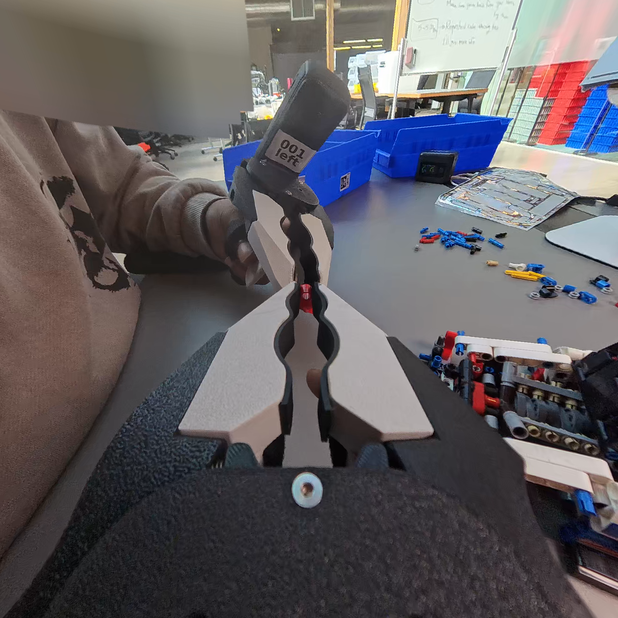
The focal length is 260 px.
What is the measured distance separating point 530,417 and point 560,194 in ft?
1.66

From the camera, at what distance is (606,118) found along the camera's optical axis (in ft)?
10.58

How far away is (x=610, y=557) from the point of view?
0.394 feet

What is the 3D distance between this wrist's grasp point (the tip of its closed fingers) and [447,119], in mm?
902

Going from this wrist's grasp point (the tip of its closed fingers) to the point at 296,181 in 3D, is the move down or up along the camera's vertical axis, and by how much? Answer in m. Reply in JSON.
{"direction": "up", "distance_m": 0.110}

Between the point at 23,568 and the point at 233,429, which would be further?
the point at 23,568

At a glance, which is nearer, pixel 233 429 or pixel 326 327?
pixel 233 429

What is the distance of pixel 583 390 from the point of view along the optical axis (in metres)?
0.14

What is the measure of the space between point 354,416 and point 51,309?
0.24m

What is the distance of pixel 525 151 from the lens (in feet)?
12.45

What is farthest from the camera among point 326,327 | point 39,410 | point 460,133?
point 460,133

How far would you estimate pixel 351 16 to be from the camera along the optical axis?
494.5cm

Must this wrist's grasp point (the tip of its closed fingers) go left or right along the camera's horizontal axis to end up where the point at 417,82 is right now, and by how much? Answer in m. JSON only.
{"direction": "right", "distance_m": 1.539}

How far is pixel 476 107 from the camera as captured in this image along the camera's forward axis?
10.033 feet

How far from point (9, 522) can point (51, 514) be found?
17mm

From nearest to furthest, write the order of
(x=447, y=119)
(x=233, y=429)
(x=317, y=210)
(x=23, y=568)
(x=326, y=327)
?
1. (x=233, y=429)
2. (x=326, y=327)
3. (x=23, y=568)
4. (x=317, y=210)
5. (x=447, y=119)

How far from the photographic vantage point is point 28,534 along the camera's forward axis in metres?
0.15

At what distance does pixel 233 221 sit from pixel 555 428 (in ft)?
0.82

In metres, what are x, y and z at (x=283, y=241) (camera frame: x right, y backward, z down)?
(-0.018, -0.180, -0.047)

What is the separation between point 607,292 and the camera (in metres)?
0.27

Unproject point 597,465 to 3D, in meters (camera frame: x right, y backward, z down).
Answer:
(0.130, -0.116, 0.070)

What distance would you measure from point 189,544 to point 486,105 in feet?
15.85

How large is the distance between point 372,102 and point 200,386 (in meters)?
3.87

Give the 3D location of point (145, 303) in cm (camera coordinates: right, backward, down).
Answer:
(-19.7, -31.3, -0.7)

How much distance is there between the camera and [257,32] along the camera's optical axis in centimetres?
492.0

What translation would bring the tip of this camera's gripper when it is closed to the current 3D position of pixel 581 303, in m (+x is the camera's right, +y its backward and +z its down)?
(0.274, -0.109, 0.009)

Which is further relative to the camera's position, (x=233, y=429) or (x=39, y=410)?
(x=39, y=410)
